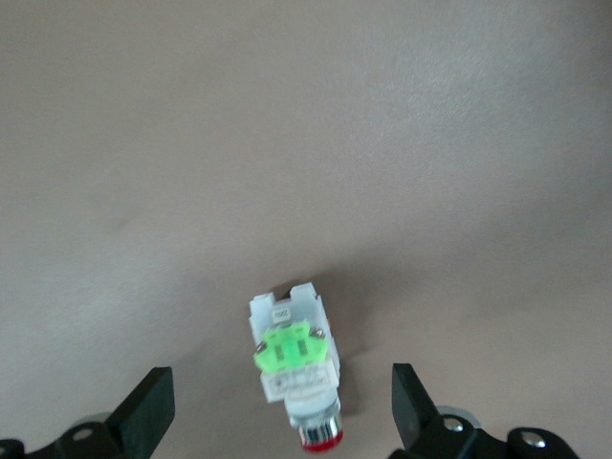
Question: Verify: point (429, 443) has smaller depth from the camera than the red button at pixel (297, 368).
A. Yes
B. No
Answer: A. Yes

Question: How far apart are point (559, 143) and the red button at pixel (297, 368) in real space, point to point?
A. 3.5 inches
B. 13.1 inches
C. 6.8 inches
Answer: C. 6.8 inches

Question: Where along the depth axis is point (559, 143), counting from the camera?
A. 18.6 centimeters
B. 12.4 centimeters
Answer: A. 18.6 centimeters

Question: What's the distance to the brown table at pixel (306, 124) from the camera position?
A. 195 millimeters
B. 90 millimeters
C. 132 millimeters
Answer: A. 195 millimeters

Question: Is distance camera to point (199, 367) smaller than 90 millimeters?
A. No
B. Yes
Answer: A. No

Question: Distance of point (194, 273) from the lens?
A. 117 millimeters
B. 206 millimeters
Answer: B. 206 millimeters

